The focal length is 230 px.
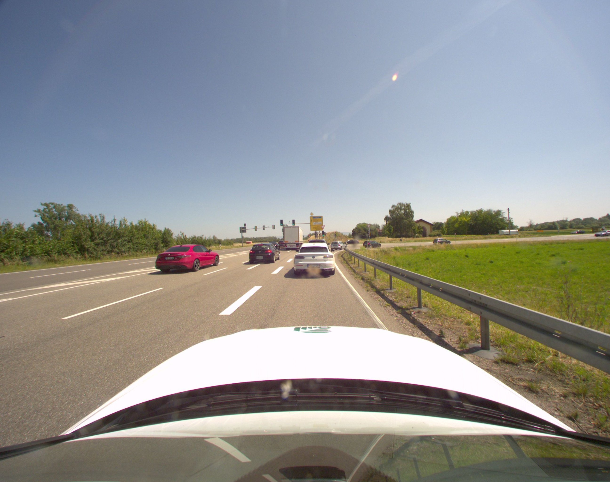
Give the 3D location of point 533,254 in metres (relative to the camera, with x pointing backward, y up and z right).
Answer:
(-31.33, -1.94, 30.84)

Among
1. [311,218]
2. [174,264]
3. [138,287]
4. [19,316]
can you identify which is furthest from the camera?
[311,218]

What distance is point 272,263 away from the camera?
15.8 meters

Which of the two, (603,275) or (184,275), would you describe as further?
(603,275)

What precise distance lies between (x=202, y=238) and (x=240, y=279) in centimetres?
4234

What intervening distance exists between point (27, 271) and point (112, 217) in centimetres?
1348

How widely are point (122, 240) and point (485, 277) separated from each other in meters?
35.4

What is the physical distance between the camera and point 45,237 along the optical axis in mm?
19194

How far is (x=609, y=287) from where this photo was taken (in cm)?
1333

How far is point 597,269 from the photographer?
18.2m

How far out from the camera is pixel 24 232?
1842 cm

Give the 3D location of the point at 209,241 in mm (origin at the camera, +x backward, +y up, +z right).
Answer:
(-52254, -438, -22870)

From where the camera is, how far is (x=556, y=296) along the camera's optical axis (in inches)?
469

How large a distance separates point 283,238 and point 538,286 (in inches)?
1163

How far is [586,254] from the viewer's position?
28.7 m

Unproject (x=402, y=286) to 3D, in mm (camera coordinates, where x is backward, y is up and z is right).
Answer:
(-7639, -1551, 3117)

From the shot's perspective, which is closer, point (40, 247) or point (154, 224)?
point (40, 247)

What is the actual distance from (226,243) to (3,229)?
45.2 metres

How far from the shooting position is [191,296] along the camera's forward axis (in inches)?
260

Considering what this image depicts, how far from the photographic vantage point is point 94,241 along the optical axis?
23.1 m

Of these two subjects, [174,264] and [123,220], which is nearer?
[174,264]

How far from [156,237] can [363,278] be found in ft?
104

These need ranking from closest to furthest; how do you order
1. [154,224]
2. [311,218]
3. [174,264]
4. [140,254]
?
1. [174,264]
2. [140,254]
3. [154,224]
4. [311,218]
